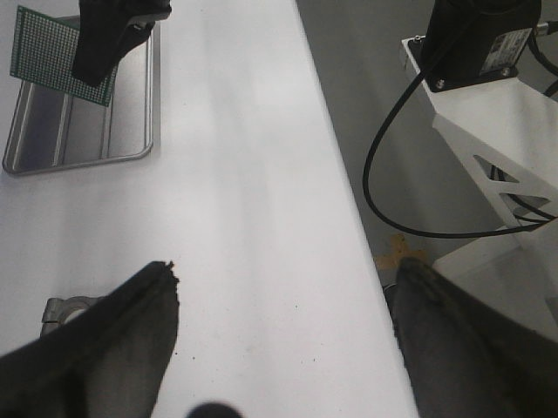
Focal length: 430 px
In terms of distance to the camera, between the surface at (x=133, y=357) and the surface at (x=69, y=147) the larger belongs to the surface at (x=69, y=147).
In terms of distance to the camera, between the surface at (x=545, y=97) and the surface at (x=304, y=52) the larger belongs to the surface at (x=304, y=52).
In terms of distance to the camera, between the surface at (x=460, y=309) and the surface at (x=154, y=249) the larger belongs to the surface at (x=154, y=249).
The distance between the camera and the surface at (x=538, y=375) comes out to 6.2 centimetres.
